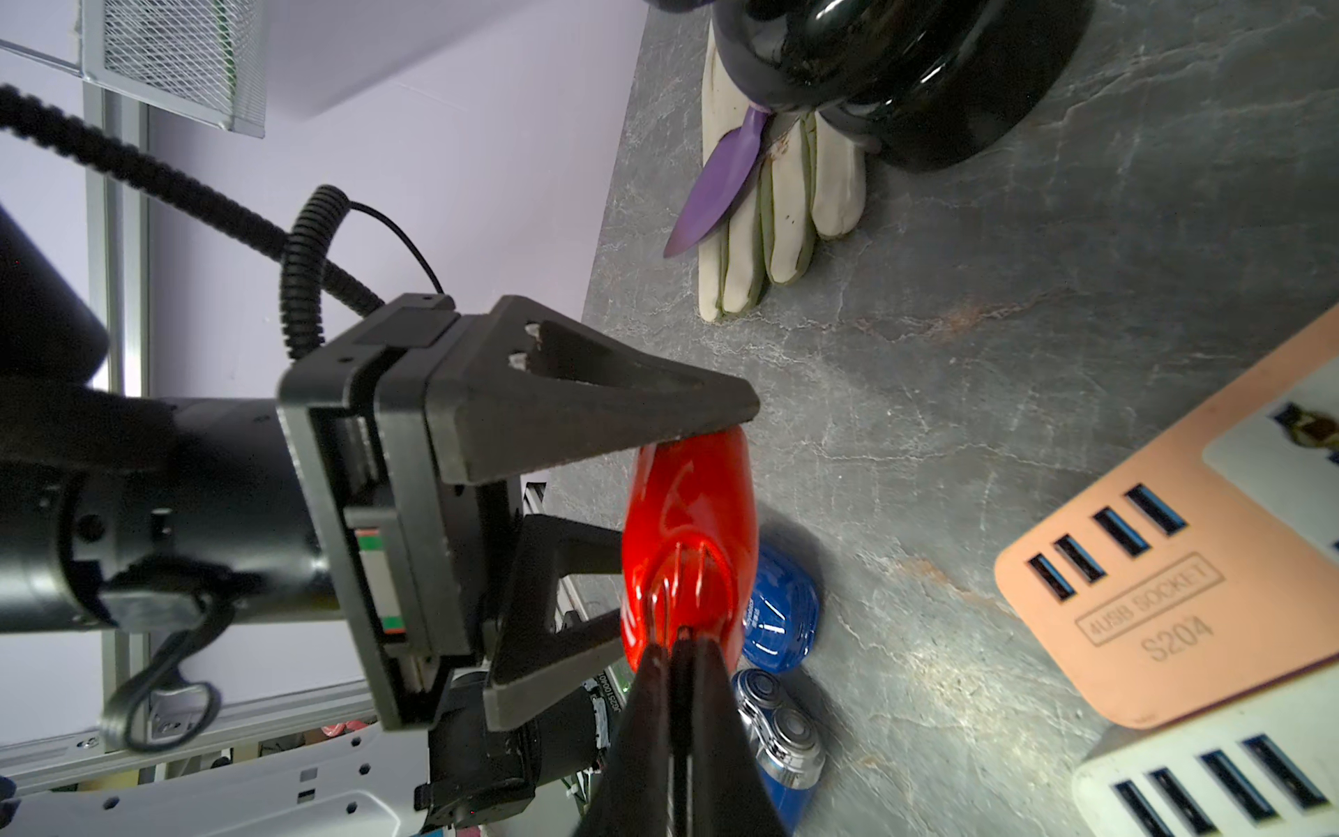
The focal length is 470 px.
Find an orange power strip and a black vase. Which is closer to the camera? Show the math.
Orange power strip: at (1174, 585), depth ~ 11.8 cm
Black vase: at (923, 77), depth ~ 16.3 cm
Compare the depths: 11.8 < 16.3
Closer: orange power strip
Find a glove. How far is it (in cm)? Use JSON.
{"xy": [802, 196], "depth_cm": 26.5}
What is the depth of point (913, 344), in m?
0.212
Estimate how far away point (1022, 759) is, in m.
0.166
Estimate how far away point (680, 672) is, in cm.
8.8
